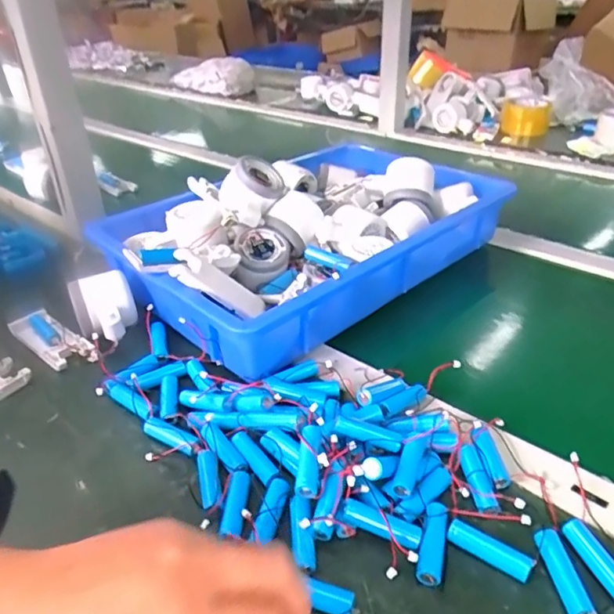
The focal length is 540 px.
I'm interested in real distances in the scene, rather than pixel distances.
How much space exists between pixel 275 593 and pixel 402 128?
1009 millimetres

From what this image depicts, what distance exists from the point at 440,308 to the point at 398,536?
0.51 m

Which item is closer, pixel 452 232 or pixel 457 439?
pixel 457 439

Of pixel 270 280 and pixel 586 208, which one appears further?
pixel 586 208

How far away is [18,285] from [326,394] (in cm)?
47.2

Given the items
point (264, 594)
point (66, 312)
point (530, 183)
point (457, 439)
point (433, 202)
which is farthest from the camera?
point (530, 183)

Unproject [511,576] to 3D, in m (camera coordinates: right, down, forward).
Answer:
(0.122, 0.161, 0.321)

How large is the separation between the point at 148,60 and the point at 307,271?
162.2cm

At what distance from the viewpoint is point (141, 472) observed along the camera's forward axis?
398 mm

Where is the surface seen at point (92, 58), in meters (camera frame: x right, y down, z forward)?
(-0.688, -0.796, 1.716)

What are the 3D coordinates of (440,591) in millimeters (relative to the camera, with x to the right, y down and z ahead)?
(80, 170, 320)

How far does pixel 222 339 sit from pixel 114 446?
11.7 centimetres

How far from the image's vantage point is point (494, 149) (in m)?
1.02

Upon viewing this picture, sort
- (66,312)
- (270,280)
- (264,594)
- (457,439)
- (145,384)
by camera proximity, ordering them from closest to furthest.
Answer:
(264,594) → (457,439) → (145,384) → (270,280) → (66,312)

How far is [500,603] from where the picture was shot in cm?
31.4

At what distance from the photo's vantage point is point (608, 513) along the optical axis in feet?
1.16

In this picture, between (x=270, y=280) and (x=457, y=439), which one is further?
(x=270, y=280)

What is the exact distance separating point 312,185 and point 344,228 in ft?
0.42

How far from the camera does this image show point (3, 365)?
0.49m

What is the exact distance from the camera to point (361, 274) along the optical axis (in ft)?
1.58

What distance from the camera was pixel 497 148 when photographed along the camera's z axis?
1.03 metres

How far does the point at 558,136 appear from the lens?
1.15 m

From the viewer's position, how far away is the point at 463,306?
0.81 metres
